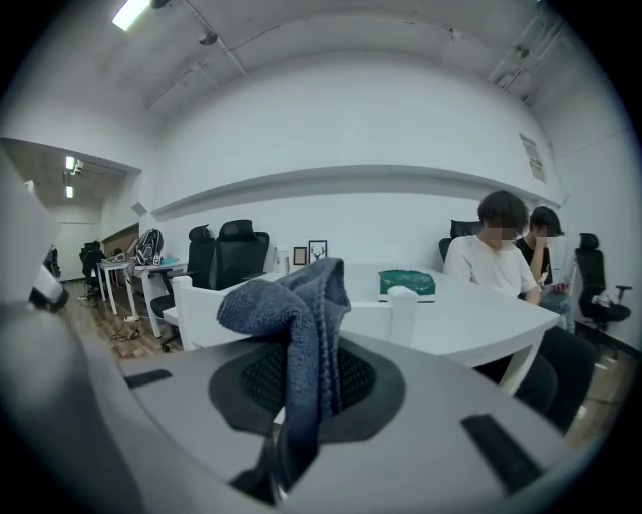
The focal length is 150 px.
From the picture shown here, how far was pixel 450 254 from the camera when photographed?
67.2 centimetres

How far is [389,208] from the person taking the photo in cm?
107.8

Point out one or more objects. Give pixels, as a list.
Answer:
- blue-grey cloth (293, 301)

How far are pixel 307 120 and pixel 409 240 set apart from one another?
1268 millimetres

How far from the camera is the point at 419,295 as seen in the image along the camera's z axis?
1.149ft

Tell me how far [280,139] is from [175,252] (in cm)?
186.9

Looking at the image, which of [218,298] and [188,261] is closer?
[218,298]

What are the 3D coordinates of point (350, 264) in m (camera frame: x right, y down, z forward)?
(0.271, 0.055, 1.129)

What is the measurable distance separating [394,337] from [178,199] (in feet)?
7.113

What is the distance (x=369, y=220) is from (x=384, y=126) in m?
0.757

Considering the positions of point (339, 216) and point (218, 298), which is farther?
point (339, 216)

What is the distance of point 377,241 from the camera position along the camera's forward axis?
1.108 metres

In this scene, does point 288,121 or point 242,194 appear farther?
point 242,194

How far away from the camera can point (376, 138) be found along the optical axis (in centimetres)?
91.6

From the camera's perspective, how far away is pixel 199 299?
0.190 metres

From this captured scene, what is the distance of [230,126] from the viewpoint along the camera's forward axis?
3.753 ft

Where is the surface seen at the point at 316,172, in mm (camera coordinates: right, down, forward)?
(15, -654, 1079)

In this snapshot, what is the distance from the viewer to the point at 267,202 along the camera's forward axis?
50.17 inches
